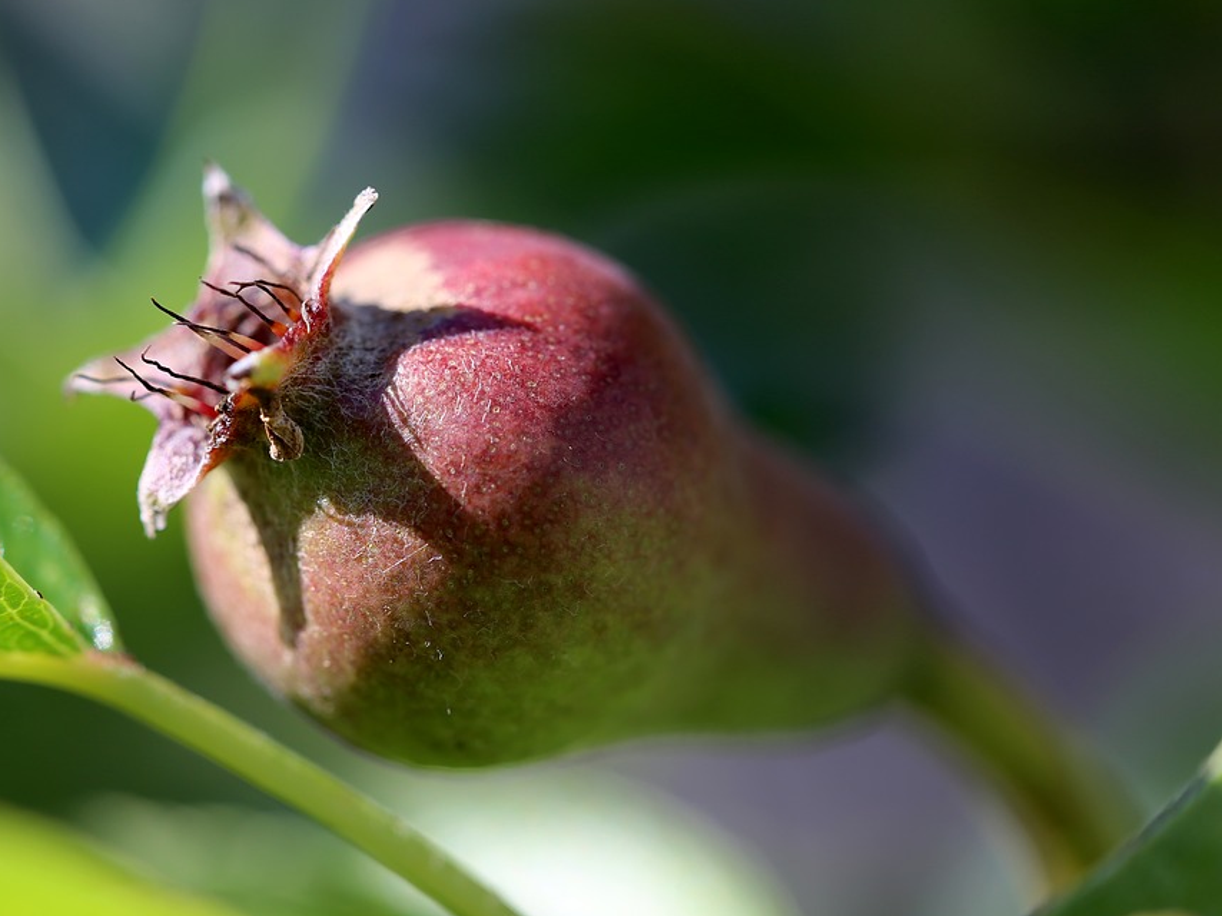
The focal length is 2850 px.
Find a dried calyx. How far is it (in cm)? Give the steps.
Location: (228, 347)
Edge pixels: (143, 525), (367, 189)
Size in the image = sqrt((367 - 143)**2 + (525 - 189)**2) = 404 px
Actual size ~ 1.4 cm
Depth = focal length * actual size / size in the image = 2850 * 1.4 / 404 = 9.9 cm
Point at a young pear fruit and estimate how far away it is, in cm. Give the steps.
Location: (495, 498)
Edge pixels: (99, 359), (905, 674)
Size in the image = sqrt((905 - 99)**2 + (674 - 359)**2) = 865 px
Actual size ~ 2.9 cm
Depth = focal length * actual size / size in the image = 2850 * 2.9 / 865 = 9.6 cm
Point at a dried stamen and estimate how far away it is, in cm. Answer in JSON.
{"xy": [216, 335], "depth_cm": 9.7}
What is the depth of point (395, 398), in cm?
9.2
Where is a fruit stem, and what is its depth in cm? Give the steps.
Location: (1025, 762)
Edge pixels: (933, 653), (1103, 856)
Size in the image = sqrt((1103 - 933)**2 + (856 - 653)**2) = 265 px
Actual size ~ 1.1 cm
Depth = focal length * actual size / size in the image = 2850 * 1.1 / 265 = 11.8 cm
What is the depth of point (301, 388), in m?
0.093
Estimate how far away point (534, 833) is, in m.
0.164
